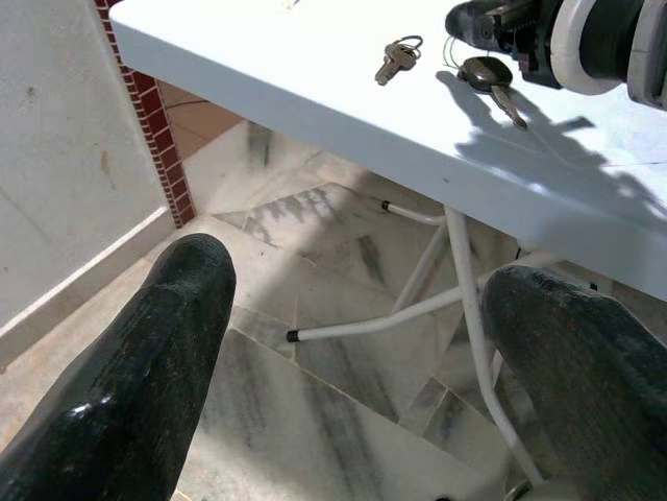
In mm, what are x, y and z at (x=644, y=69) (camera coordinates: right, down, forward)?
(131, -76, 179)

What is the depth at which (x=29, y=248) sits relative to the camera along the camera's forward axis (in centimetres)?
82.4

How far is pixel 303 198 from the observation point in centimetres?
121.1

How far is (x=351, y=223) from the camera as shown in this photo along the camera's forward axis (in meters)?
1.162

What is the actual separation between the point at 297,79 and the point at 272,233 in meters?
0.836

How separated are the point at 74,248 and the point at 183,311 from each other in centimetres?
98.7

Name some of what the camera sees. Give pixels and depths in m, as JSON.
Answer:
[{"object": "black plastic-headed key", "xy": [489, 75], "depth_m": 0.304}]

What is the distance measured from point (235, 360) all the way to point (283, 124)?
707mm

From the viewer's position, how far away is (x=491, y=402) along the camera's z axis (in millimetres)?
803

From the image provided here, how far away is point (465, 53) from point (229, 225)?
34.94 inches

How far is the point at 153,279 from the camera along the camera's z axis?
79 mm

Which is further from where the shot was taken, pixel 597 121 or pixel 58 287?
pixel 58 287

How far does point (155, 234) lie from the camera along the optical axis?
106.4 centimetres

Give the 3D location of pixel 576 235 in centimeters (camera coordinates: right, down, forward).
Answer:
(14.3, -0.8, 25.0)

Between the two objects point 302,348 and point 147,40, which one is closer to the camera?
point 147,40

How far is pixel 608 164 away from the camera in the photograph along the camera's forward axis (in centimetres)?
26.0

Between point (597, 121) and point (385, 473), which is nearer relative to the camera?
point (597, 121)

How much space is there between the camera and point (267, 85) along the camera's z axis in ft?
1.003
